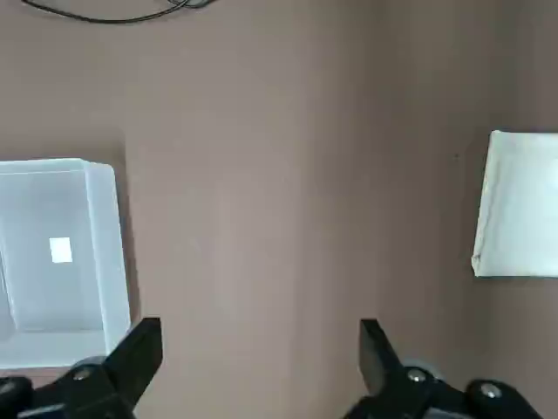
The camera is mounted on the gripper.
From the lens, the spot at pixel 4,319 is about 619 millimeters away.
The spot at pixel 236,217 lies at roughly 605 millimeters from the camera.
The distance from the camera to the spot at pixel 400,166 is 591 millimeters.
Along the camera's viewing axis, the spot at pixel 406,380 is 94 millimeters out.
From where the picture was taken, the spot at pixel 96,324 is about 631 millimeters away.
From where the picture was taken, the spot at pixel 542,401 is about 645 millimeters away.
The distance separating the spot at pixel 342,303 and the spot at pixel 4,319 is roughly 623 millimeters.
